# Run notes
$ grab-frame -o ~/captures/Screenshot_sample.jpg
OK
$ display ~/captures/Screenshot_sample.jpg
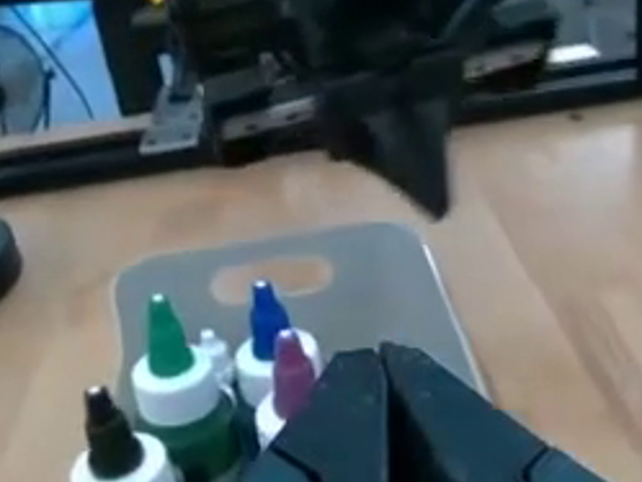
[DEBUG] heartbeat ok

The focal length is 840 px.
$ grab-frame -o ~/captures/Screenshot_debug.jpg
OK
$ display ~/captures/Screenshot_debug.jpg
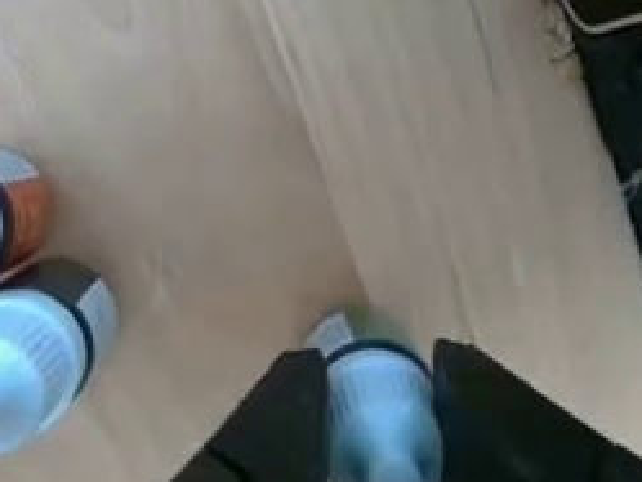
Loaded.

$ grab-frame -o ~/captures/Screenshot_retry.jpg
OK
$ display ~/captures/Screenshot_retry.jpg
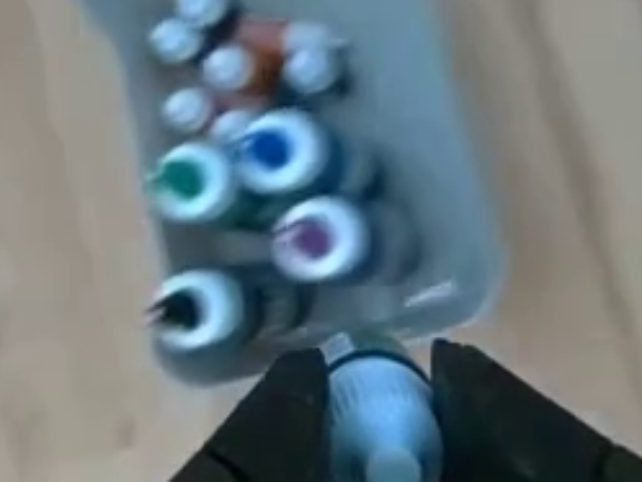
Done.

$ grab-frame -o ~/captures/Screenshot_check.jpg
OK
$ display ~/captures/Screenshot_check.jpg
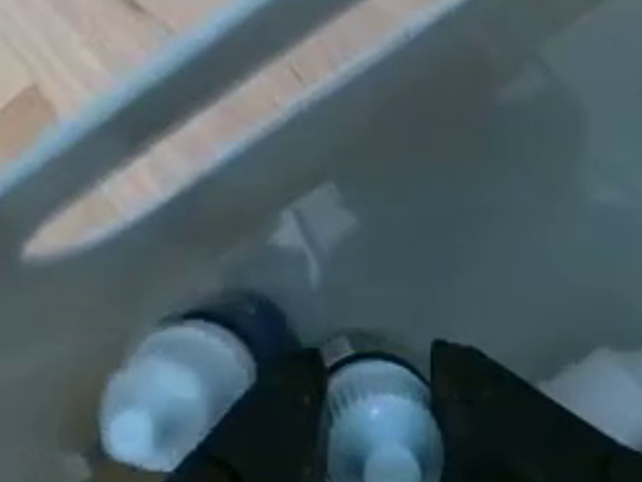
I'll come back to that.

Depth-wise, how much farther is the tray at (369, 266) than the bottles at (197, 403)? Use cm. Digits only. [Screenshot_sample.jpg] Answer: 11.7
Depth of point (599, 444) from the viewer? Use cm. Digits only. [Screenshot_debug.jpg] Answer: 7.7
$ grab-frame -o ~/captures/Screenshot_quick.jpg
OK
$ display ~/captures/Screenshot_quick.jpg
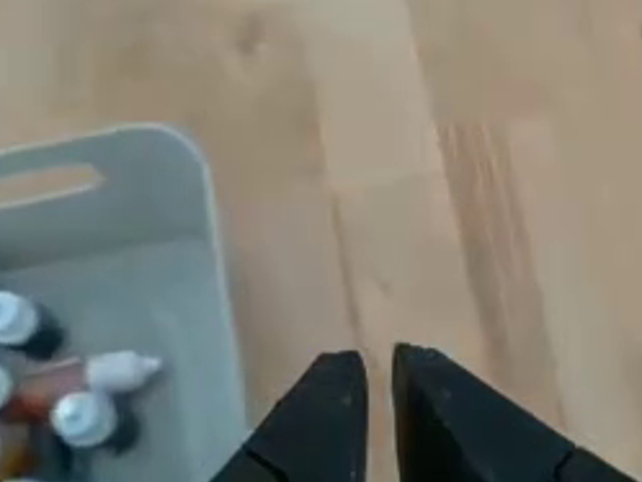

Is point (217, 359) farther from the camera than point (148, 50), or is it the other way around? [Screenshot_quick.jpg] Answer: point (148, 50)
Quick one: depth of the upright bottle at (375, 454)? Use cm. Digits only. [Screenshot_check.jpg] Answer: 9.1
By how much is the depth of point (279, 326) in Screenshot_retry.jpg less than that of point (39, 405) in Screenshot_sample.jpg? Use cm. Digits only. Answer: 11.8
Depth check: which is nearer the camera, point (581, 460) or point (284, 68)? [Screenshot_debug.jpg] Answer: point (581, 460)
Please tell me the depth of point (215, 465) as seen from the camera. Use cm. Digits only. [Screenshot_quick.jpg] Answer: 30.0
